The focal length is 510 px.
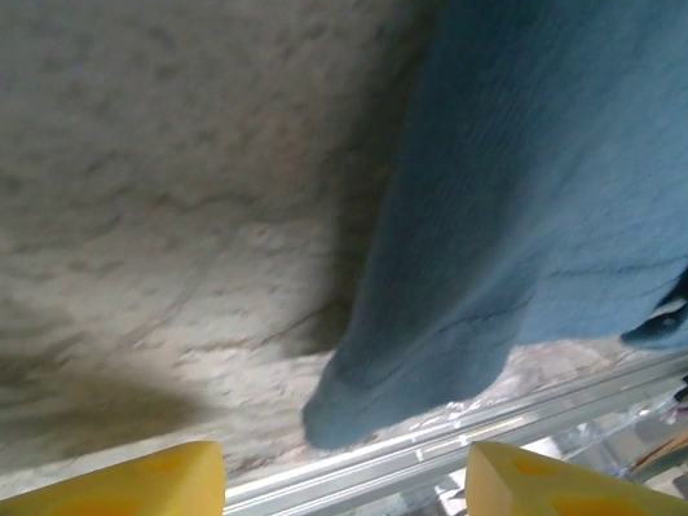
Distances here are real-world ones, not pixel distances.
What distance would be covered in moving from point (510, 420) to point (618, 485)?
140mm

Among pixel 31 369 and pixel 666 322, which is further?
pixel 666 322

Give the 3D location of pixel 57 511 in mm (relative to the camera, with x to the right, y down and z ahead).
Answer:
(-38, 34, 65)

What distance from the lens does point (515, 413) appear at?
0.196 meters

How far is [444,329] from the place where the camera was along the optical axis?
0.253 feet

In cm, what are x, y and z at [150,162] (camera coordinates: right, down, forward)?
(-1.9, -0.9, 4.9)

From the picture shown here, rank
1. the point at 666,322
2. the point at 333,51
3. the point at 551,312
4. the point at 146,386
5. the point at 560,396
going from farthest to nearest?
the point at 560,396
the point at 666,322
the point at 551,312
the point at 146,386
the point at 333,51

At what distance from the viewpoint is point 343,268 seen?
0.076m

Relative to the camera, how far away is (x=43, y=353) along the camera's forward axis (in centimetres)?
6.4

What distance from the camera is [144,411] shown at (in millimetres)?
85

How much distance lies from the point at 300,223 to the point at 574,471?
55 millimetres

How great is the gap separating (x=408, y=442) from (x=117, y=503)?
0.381 ft

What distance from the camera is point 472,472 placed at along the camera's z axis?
0.088 meters

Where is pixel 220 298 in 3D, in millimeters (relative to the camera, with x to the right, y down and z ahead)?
(-17, 6, 69)

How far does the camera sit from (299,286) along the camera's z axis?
0.245 feet

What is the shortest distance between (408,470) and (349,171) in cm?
16.4

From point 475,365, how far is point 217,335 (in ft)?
0.141

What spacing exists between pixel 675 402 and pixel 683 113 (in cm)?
35.1

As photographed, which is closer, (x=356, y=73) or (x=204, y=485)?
(x=356, y=73)

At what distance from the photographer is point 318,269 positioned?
0.073 m

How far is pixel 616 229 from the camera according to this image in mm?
90

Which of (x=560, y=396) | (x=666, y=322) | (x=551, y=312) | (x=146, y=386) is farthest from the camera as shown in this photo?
(x=560, y=396)
